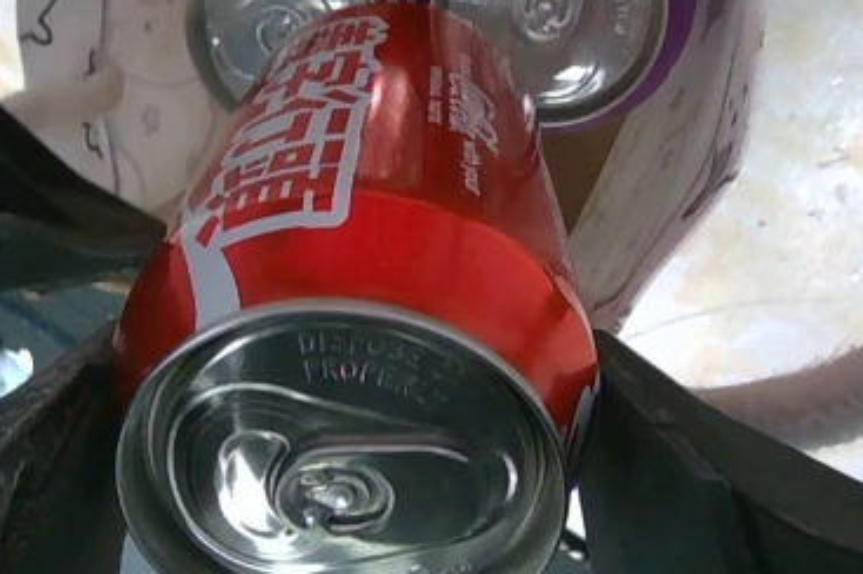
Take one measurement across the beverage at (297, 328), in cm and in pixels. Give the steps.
True size ≈ 5.9 cm
Opposite edges: (118, 332), (586, 324)
Size in pixels = √((586 - 118)² + (332 - 324)²) = 468 px
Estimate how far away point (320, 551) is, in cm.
11.3
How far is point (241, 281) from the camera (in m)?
0.103
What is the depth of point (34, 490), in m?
0.088
